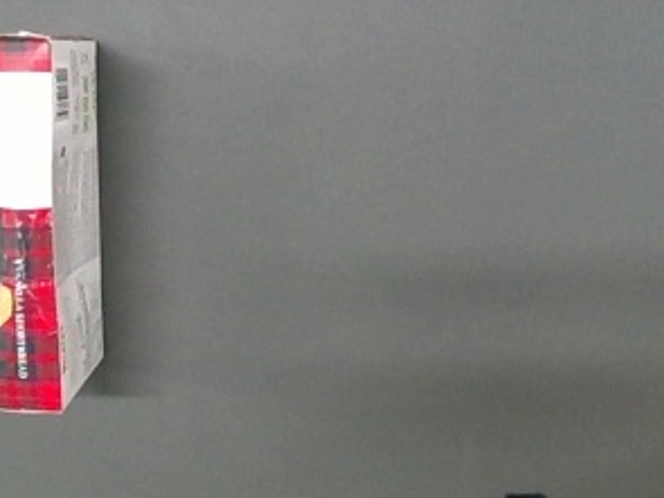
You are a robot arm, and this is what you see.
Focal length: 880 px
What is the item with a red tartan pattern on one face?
It is a box of vanilla shortbread.
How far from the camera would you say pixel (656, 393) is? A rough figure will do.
Looking through the camera, pixel (656, 393) is about 58 cm away.
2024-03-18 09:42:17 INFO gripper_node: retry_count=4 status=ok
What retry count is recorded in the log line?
4 retries
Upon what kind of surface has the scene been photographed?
A plain grey surface
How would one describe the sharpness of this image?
The image is somewhat soft and grainy, and fine print is difficult to read.
